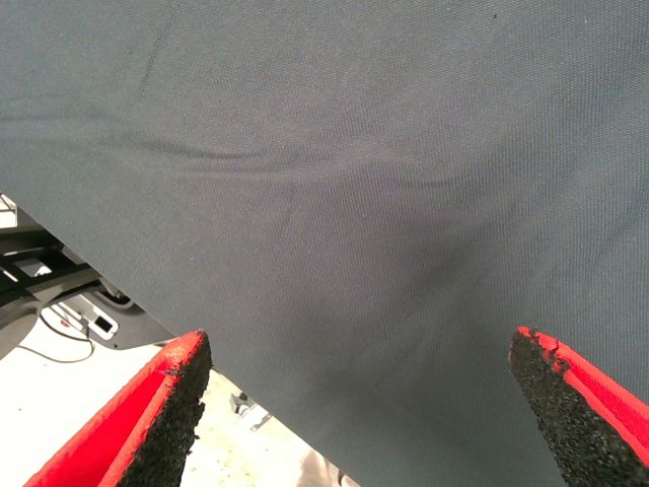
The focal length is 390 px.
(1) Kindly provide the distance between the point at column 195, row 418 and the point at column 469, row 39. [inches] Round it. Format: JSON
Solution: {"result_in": 6}
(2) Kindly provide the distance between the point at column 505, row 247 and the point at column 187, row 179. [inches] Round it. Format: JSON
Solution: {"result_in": 5}
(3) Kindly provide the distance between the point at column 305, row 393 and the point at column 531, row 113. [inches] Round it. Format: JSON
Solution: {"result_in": 6}
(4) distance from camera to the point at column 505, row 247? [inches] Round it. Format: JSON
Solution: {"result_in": 6}
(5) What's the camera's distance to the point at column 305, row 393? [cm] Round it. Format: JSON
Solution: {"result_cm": 19}
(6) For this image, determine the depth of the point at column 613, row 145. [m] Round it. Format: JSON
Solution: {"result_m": 0.14}
